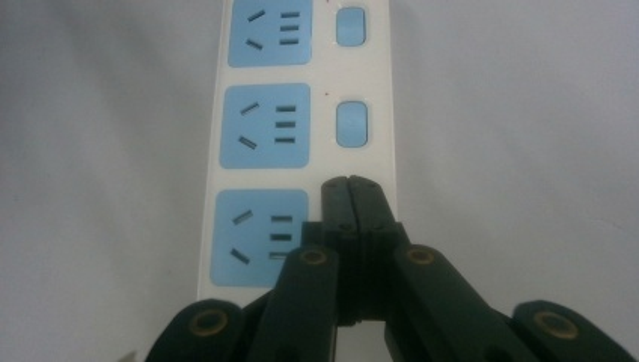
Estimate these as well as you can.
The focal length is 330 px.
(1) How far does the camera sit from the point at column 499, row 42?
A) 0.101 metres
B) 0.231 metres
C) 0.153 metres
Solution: C)
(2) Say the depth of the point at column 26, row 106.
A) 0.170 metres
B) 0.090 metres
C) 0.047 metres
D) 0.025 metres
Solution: A)
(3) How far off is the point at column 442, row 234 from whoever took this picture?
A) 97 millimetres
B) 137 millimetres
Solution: B)
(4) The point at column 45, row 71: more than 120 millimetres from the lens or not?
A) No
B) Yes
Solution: B)
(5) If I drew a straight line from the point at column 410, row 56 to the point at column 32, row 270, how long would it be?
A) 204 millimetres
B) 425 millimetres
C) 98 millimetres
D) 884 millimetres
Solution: A)
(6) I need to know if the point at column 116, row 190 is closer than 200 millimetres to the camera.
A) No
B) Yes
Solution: B)
